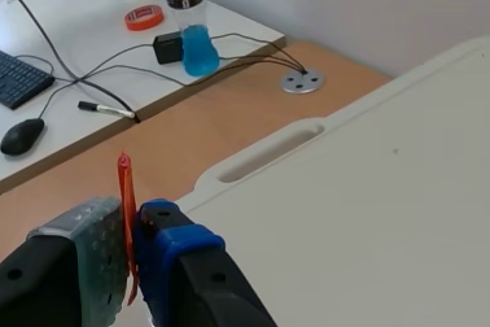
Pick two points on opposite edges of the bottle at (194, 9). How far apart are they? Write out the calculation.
Real size ~ 5.8 cm
Edge pixels: (174, 14), (207, 7)
Size in pixels = sqrt((207 - 174)**2 + (14 - 7)**2) = 34 px
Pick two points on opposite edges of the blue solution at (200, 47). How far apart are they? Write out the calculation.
Real size ~ 8.9 cm
Edge pixels: (199, 25), (202, 75)
Size in pixels = sqrt((202 - 199)**2 + (75 - 25)**2) = 50 px
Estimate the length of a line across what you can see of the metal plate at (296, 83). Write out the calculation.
Real size ~ 7.0 cm
Edge pixels: (281, 81), (323, 81)
Size in pixels = 323 - 281 = 42 px
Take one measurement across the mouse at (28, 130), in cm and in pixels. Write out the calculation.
Real size ~ 9.6 cm
Edge pixels: (5, 154), (41, 118)
Size in pixels = sqrt((41 - 5)**2 + (154 - 118)**2) = 51 px
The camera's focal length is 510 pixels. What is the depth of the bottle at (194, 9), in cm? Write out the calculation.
Depth = focal length * real size / size in pixels = 510 * 5.8 / 34 = 87.0 cm
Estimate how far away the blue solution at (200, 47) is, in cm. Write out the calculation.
Depth = focal length * real size / size in pixels = 510 * 8.9 / 50 = 90.8 cm
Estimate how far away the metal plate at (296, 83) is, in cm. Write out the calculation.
Depth = focal length * real size / size in pixels = 510 * 7.0 / 42 = 85.0 cm
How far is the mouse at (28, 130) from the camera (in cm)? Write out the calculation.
Depth = focal length * real size / size in pixels = 510 * 9.6 / 51 = 96.0 cm
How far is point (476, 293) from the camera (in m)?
0.296
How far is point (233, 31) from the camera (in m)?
1.033
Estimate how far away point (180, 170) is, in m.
0.775
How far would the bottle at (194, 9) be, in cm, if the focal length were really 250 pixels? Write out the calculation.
Depth = focal length * real size / size in pixels = 250 * 5.8 / 34 = 42.6 cm
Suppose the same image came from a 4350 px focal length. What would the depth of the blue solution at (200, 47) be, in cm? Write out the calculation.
Depth = focal length * real size / size in pixels = 4350 * 8.9 / 50 = 774.3 cm
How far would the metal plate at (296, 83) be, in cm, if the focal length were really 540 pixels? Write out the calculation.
Depth = focal length * real size / size in pixels = 540 * 7.0 / 42 = 90.0 cm
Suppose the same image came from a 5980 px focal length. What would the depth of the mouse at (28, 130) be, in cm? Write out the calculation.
Depth = focal length * real size / size in pixels = 5980 * 9.6 / 51 = 1125.6 cm
